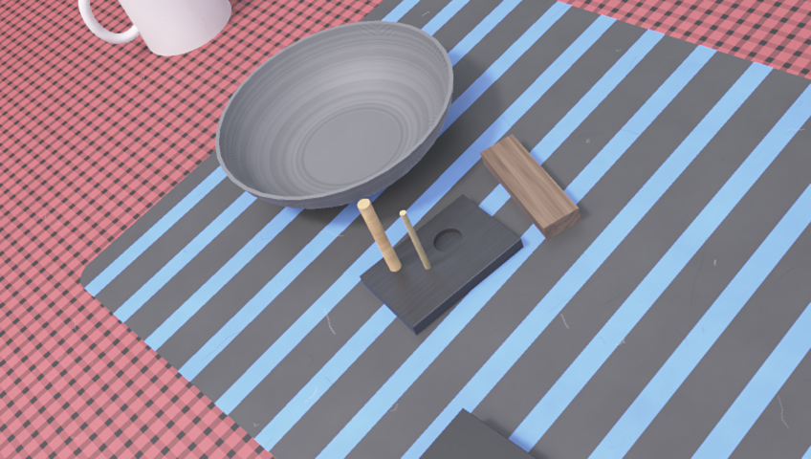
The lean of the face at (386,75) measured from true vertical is 52 deg.
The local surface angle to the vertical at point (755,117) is 90 deg.
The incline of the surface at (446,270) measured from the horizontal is 0 deg.
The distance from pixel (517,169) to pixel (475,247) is 7 centimeters.
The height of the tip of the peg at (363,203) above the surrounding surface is 7 centimeters.
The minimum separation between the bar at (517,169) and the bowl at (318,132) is 3 centimeters.
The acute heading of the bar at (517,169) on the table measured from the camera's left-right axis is 65 deg.
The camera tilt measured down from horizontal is 46 deg.
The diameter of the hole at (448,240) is 2 centimeters.
